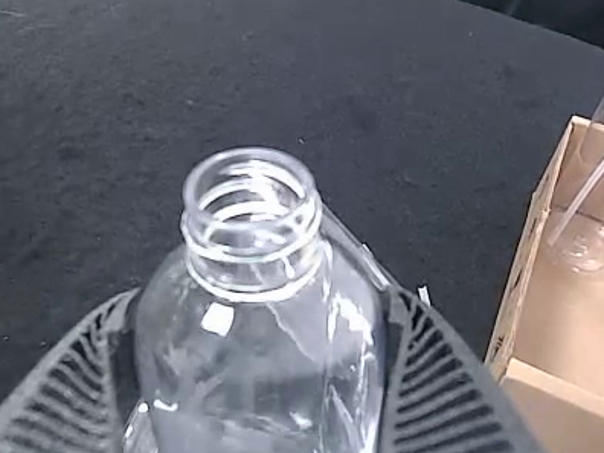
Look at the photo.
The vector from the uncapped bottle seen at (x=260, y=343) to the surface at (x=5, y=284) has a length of 27.0 centimeters.
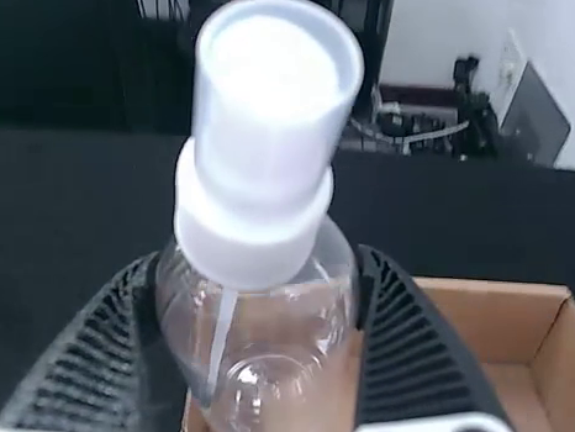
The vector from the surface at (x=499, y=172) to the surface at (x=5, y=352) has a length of 29.3 centimeters.
